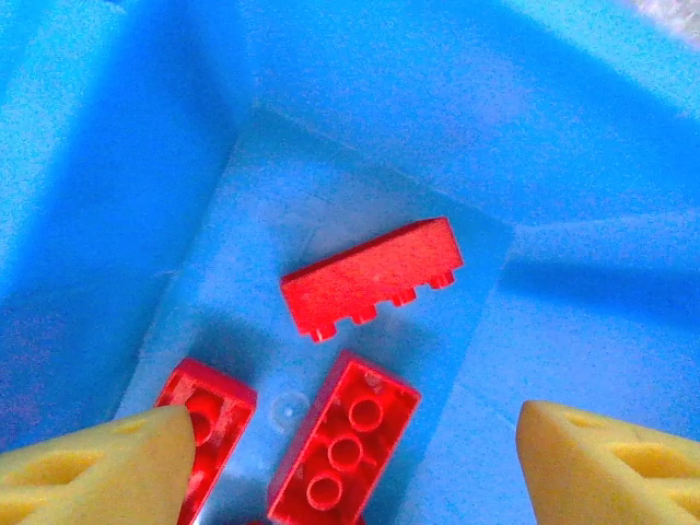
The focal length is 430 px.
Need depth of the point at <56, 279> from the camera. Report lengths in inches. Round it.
3 in, roughly.

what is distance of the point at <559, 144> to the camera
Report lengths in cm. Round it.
11 cm, roughly.

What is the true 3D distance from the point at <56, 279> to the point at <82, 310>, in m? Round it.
Roughly 0.02 m.

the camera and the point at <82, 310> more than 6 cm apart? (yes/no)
yes

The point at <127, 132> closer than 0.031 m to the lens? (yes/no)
no

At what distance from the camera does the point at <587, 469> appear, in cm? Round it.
7 cm, roughly.

